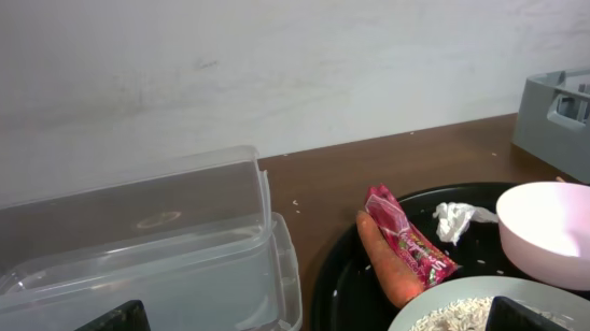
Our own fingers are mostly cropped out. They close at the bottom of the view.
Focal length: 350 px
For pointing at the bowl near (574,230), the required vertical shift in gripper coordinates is down.
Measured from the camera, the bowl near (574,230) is 34.6 centimetres away.
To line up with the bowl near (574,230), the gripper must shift right.
